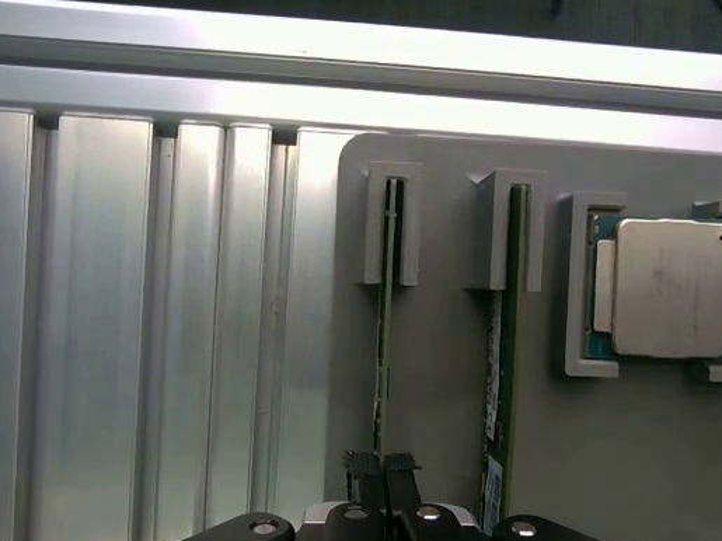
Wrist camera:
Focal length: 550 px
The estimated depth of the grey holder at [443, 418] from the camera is 0.179 m.
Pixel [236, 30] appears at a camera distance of 0.189 m.
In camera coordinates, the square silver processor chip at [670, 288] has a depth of 0.171 m.
